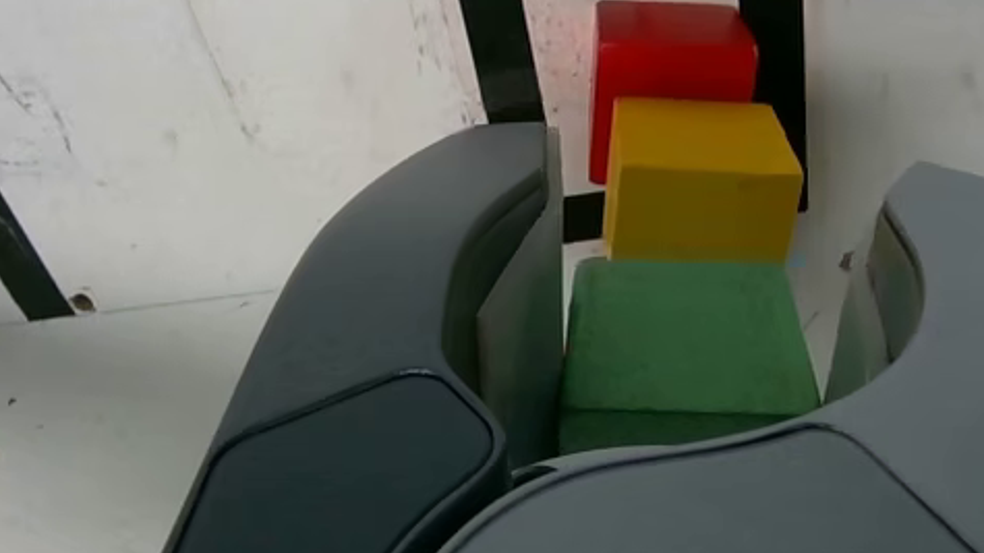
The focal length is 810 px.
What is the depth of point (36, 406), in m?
0.329
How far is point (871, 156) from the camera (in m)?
0.251
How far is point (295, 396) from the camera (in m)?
0.075
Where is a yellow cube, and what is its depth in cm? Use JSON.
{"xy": [703, 179], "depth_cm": 16.7}
